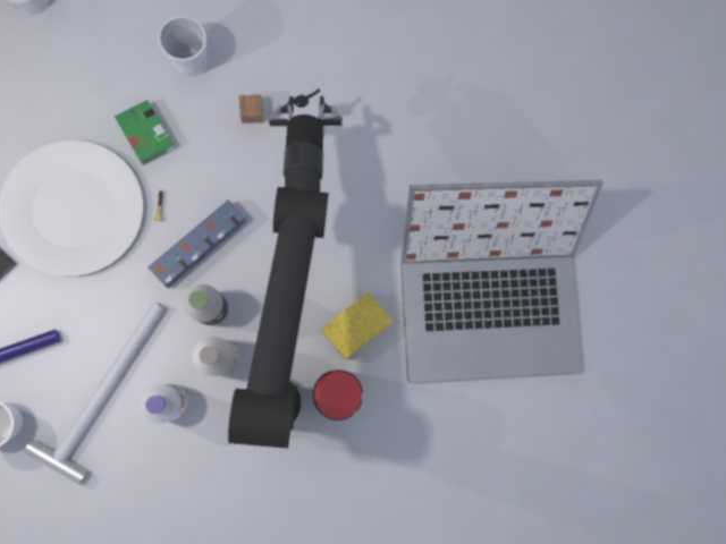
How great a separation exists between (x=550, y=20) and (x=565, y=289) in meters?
0.56

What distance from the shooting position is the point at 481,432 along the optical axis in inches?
57.62

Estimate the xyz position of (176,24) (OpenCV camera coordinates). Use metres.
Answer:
(-0.337, -0.449, 1.431)

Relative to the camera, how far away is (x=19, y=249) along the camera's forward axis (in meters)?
1.44

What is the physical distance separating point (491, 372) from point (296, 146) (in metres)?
0.56

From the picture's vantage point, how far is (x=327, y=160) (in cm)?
151.2

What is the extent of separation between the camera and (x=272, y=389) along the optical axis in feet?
3.54

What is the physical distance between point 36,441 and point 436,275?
0.77 meters

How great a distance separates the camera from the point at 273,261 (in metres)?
1.19

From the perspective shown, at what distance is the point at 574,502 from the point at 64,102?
1.22m

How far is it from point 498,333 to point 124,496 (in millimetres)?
742

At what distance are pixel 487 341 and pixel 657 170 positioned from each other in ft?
1.65

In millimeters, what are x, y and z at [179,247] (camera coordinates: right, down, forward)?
(-332, -44, 1434)

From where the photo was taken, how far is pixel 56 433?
1.41 metres

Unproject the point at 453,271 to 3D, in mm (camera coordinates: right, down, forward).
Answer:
(174, -1, 1488)

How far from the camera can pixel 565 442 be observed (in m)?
1.47

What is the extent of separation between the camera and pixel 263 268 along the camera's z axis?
1.48 metres

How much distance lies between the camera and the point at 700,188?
1.56 meters
